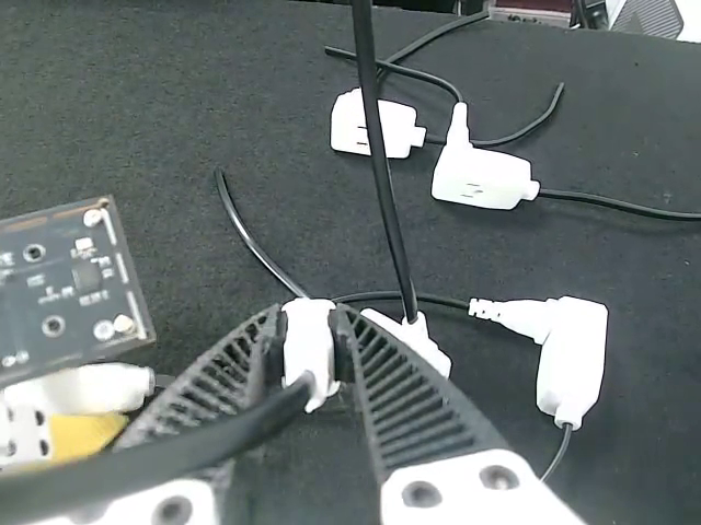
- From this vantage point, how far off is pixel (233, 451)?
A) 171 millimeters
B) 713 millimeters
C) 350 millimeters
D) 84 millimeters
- D
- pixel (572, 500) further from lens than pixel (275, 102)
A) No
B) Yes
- A
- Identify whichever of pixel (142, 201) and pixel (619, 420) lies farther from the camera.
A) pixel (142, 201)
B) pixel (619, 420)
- A
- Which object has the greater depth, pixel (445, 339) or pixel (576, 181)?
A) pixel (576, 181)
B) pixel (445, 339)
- A
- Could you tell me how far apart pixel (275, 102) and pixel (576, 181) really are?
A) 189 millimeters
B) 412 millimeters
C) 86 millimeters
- A
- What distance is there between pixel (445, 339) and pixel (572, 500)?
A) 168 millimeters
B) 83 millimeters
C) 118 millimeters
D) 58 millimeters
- B
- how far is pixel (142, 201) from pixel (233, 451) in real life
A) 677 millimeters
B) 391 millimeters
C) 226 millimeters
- C
